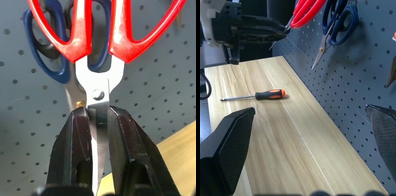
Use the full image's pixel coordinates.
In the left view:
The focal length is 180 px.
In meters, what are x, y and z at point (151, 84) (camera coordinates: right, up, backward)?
(0.076, 0.019, -0.266)

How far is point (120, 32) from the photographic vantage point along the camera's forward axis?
91 millimetres

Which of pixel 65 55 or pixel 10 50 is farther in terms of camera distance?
pixel 10 50

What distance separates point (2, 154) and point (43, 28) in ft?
0.69

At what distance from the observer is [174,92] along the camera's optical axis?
28.9cm

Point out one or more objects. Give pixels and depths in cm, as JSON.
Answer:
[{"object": "red-handled scissors", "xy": [82, 36], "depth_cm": 9.4}]

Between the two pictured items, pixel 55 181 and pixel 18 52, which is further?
pixel 18 52

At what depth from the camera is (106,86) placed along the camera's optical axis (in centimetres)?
10.2

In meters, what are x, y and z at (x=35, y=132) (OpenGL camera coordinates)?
(-0.085, -0.048, -0.239)

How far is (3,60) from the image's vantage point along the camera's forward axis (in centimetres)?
18.3

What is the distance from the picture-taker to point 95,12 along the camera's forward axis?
0.20 meters

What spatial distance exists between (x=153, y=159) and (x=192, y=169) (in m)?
0.26

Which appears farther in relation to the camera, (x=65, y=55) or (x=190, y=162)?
(x=190, y=162)

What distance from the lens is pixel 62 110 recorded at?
0.24 metres

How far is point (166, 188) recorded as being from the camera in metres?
0.06

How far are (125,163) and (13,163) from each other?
0.24 metres

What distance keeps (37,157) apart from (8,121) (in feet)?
0.25

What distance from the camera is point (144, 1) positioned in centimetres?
20.9
